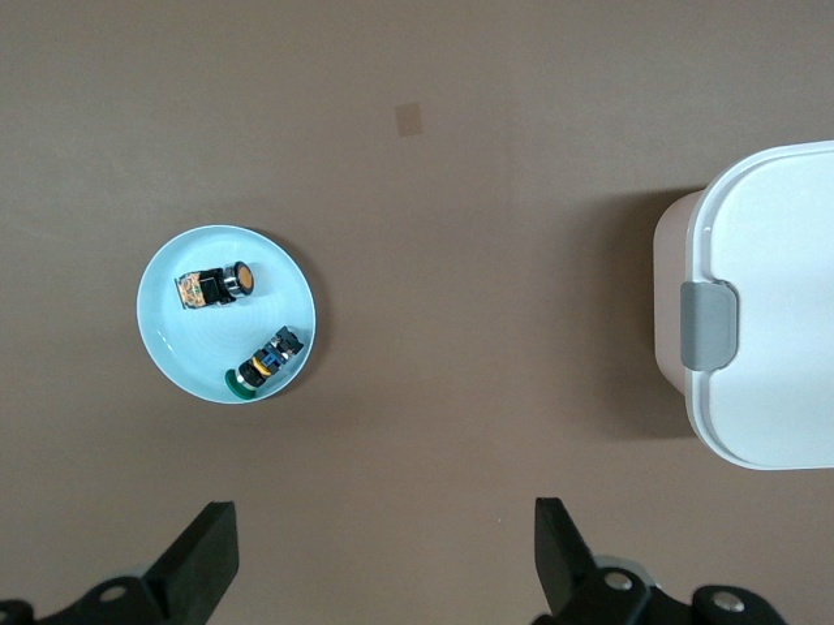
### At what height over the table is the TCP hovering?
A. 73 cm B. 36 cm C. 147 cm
B

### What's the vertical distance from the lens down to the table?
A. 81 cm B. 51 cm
B

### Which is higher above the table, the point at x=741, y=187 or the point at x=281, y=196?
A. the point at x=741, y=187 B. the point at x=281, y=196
A

